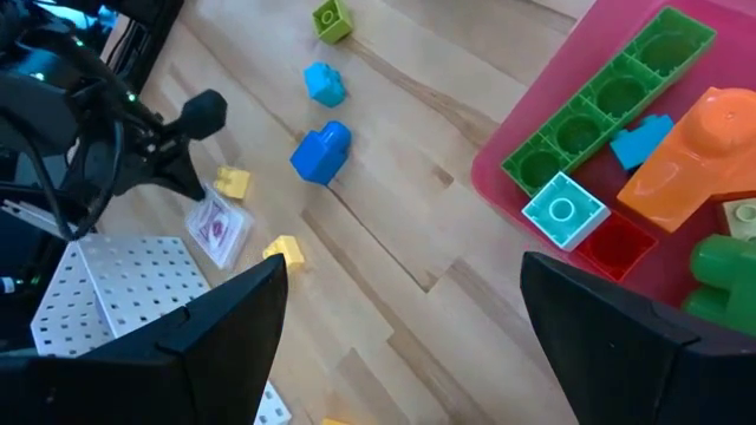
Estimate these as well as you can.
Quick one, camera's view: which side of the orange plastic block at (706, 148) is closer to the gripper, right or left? Left
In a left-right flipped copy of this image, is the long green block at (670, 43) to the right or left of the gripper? Left
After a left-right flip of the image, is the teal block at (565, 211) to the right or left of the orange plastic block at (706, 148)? Right
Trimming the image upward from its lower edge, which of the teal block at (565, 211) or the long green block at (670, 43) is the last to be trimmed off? The long green block
